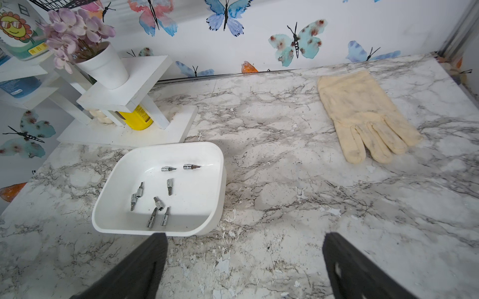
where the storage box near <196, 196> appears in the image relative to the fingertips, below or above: Above.
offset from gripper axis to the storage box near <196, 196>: Left: 9.2 cm, down: 15.1 cm.
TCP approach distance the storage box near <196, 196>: 20.6 cm.
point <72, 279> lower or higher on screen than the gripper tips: Lower.
